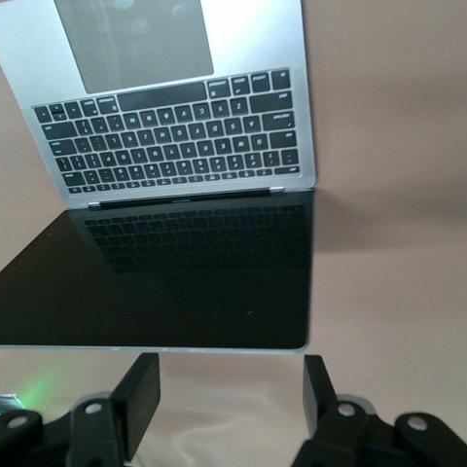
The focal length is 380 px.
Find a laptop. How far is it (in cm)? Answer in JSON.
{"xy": [151, 99], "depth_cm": 37.0}
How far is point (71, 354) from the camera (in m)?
0.600
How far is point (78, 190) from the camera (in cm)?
43.7
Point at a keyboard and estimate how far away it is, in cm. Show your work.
Position in the image: (220, 128)
Endpoints: (161, 88), (172, 184)
Apparent size = √((172 − 161)² + (184 − 88)²) = 97 px
Actual size ≈ 9.9 cm
Distance = focal length × actual size ÷ apparent size = 380 × 9.9 ÷ 97 = 38.8 cm
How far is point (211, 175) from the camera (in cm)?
40.3
